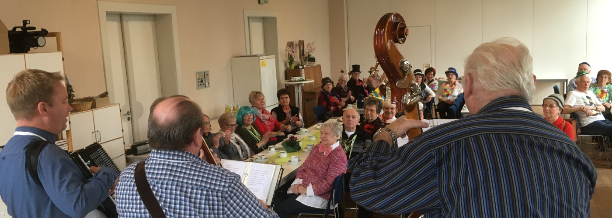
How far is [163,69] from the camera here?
6828mm

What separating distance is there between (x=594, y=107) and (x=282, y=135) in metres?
4.42

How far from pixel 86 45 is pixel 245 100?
10.9 ft

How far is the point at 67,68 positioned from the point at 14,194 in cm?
335

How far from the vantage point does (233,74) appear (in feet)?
26.7

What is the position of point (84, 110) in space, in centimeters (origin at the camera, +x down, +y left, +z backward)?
(2, 225, -468)

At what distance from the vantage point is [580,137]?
785 centimetres

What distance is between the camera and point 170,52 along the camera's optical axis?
22.1 feet

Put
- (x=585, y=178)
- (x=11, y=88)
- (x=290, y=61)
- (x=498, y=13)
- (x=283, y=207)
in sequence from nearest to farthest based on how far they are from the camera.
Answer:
1. (x=585, y=178)
2. (x=11, y=88)
3. (x=283, y=207)
4. (x=290, y=61)
5. (x=498, y=13)

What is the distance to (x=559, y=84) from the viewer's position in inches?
455

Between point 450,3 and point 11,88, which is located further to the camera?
point 450,3

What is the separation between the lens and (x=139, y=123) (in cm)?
645

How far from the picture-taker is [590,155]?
700 cm

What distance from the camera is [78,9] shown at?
17.0ft

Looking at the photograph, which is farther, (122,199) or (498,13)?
(498,13)

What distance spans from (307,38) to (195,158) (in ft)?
32.7

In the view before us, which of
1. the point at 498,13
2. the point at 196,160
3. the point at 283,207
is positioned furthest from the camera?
the point at 498,13

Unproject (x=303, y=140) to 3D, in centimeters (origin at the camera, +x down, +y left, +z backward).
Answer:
(37, 3, -532)

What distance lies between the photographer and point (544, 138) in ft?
4.08

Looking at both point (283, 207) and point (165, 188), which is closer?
point (165, 188)

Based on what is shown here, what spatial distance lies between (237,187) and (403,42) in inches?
34.2

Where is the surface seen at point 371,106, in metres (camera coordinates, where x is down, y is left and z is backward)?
(-0.03, -0.80, -5.64)

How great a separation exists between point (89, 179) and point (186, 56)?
495 centimetres
